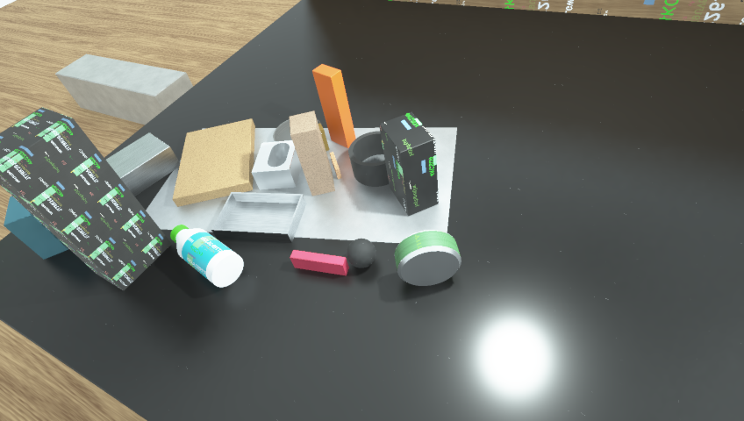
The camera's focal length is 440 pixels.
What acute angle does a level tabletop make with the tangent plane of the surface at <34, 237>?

90 degrees

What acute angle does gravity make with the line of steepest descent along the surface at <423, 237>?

87 degrees

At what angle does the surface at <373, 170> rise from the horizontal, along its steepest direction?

89 degrees

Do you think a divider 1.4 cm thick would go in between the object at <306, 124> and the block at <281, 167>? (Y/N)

Y

